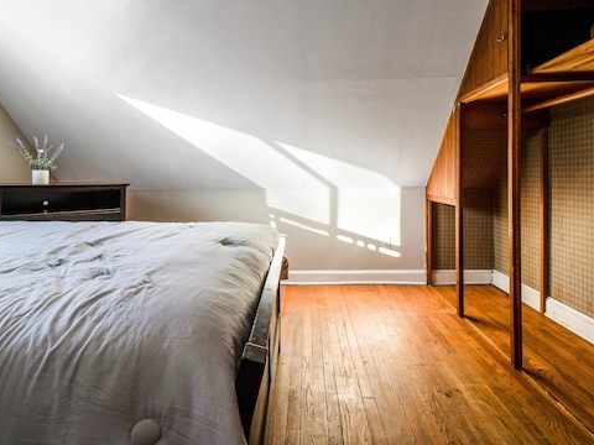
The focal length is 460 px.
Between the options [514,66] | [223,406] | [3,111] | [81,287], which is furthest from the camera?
[3,111]

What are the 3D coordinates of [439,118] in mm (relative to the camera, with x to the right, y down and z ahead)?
(1010, -741, 3302)

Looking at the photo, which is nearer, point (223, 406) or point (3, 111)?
point (223, 406)

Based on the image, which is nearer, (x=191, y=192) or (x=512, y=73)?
(x=512, y=73)

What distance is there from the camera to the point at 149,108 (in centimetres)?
331

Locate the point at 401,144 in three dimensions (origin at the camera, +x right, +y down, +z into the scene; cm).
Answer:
(79, -59, 351)

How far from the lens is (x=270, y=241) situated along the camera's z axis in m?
2.04

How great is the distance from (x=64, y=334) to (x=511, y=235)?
2082 mm

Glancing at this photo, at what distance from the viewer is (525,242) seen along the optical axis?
347 centimetres

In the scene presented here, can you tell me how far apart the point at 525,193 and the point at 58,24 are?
337 centimetres

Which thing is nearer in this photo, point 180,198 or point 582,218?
point 582,218

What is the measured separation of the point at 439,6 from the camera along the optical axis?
100 inches

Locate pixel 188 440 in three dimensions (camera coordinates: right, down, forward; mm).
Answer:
(-186, 375, 782)

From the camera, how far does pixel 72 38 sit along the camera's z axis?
2.89 metres

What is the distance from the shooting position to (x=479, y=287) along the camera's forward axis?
3888 millimetres

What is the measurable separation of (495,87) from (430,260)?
1.74 meters

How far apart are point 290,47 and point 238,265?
73.9 inches

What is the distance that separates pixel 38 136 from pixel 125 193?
2.88 ft

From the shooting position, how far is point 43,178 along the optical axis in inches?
127

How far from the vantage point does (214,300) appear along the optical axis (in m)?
1.00

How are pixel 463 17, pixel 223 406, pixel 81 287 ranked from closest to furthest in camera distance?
pixel 223 406 → pixel 81 287 → pixel 463 17

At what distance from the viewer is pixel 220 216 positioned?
404 cm

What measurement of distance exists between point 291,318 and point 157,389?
7.50 feet
